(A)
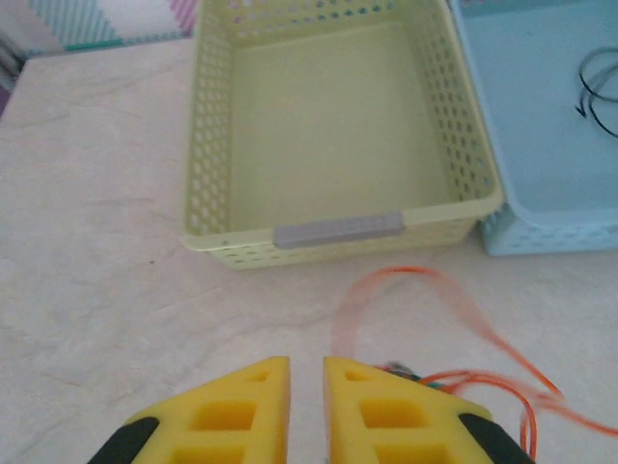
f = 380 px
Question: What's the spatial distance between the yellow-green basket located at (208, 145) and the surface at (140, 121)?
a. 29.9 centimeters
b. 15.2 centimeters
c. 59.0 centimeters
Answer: b

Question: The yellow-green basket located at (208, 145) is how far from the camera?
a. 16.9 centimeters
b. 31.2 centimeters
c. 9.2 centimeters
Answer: b

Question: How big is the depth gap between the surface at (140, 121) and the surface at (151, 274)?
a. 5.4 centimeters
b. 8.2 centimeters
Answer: b

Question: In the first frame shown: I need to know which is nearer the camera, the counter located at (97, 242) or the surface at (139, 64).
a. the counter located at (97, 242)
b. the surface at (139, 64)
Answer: a

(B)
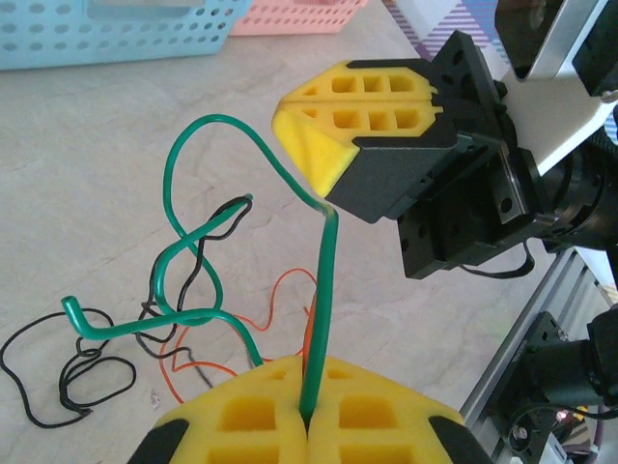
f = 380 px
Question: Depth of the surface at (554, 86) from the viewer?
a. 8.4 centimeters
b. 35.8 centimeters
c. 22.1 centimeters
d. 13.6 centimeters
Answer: d

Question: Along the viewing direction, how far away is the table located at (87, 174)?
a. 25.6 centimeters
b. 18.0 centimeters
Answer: a

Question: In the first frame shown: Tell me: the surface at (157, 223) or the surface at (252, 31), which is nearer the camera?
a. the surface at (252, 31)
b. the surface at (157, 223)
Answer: b

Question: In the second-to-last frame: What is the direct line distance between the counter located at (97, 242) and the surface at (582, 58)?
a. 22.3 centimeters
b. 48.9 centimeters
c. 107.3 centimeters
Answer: b

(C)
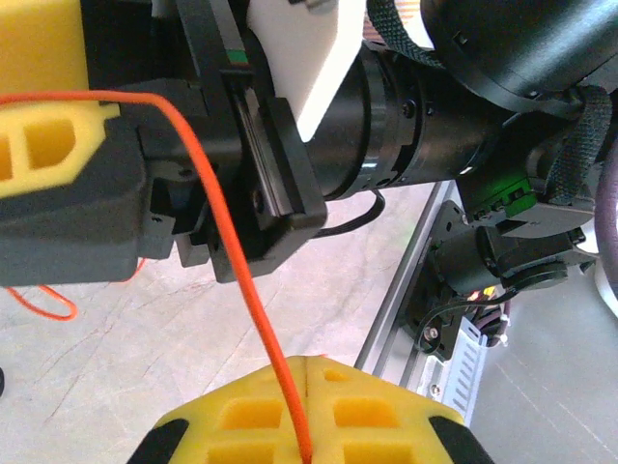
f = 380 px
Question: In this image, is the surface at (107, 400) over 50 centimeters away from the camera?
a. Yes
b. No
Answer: b

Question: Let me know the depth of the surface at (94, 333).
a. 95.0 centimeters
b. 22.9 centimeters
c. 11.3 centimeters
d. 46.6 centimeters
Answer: b

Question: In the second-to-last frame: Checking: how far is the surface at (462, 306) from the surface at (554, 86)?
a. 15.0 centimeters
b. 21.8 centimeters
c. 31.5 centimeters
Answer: c

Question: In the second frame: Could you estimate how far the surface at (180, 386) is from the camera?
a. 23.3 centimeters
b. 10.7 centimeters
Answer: a

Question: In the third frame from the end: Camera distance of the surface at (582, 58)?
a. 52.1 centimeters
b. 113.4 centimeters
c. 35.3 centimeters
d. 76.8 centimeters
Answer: c

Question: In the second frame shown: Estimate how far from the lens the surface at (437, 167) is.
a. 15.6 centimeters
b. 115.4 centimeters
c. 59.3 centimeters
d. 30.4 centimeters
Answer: a

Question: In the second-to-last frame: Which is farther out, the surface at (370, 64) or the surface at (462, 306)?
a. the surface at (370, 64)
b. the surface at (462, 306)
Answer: b

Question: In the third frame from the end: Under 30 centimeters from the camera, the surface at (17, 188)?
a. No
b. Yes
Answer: a

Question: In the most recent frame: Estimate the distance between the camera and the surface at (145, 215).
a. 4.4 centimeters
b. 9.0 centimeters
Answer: b

